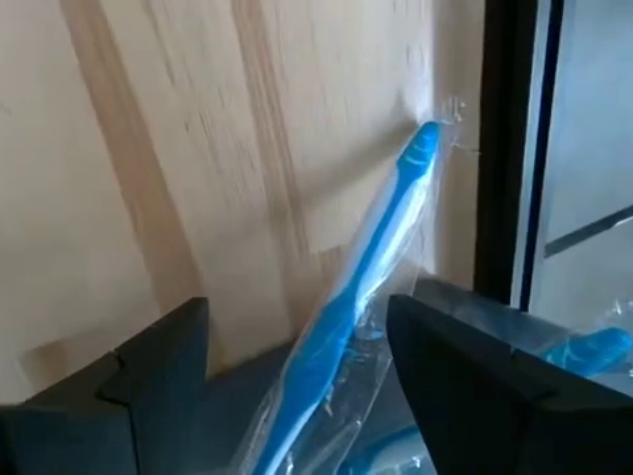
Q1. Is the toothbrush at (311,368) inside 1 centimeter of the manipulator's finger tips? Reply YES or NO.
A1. NO

